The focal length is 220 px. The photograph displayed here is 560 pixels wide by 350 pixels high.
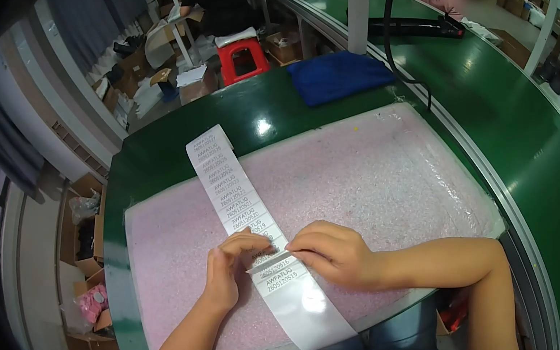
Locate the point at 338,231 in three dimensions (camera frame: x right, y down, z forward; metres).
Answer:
(0.058, 0.057, 0.215)

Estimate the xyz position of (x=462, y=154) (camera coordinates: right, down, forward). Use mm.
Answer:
(348, -37, 322)

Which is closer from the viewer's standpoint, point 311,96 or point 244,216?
point 244,216

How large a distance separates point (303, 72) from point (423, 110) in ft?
0.953

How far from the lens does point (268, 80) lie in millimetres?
531

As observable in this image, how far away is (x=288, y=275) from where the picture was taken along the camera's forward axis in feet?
0.929

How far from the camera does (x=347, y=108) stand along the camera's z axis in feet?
1.422

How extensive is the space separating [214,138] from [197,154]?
0.134 feet

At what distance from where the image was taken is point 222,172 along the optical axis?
0.375 meters

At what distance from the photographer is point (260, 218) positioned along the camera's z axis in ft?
1.118

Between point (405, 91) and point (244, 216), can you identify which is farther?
point (405, 91)

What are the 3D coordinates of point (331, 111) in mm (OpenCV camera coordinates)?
(103, -131, 437)

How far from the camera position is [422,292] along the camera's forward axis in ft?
0.764

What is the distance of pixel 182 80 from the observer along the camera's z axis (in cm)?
170.3

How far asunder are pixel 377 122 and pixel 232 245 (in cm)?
32.8

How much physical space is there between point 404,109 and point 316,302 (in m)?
0.395

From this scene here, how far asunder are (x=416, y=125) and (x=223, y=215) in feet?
1.273

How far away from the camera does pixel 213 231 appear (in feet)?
1.138

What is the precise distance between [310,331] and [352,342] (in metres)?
0.305

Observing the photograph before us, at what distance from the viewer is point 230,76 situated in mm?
1637
